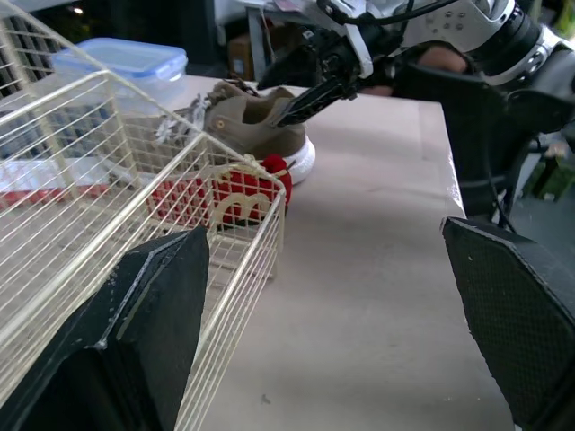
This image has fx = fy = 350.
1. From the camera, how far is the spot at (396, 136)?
0.550 meters
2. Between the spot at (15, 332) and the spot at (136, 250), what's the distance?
0.088 meters
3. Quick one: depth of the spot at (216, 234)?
0.371 meters
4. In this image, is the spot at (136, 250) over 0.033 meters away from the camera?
yes
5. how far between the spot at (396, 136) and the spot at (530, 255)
0.511 meters
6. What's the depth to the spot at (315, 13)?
0.307 meters
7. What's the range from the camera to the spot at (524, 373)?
0.067 meters
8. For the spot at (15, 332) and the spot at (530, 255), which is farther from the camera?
the spot at (15, 332)
